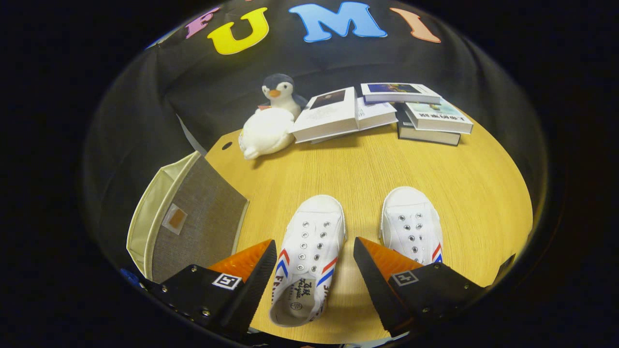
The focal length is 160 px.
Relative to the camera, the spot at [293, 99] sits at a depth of 43.2 cm.
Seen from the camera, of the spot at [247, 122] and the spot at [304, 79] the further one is the spot at [304, 79].
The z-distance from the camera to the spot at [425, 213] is 16.3 cm.
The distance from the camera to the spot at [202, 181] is 21.3 cm.
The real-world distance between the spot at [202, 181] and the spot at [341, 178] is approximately 25.2 cm.
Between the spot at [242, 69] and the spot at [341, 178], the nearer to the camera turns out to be the spot at [341, 178].
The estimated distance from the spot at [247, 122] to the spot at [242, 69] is 42.4 cm.
